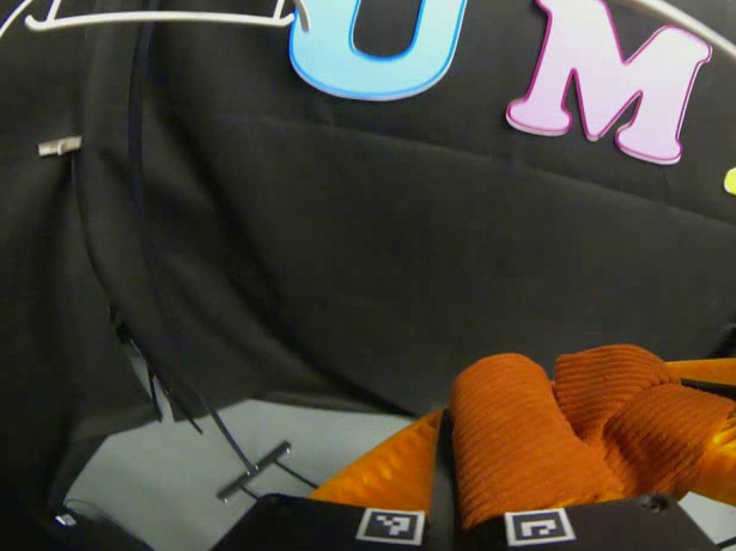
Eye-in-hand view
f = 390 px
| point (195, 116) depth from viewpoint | 0.667 m. |
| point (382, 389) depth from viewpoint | 1.038 m. |
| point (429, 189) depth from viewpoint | 0.639 m. |
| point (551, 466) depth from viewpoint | 0.087 m. |
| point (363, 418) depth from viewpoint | 1.158 m. |
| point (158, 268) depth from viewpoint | 0.846 m. |
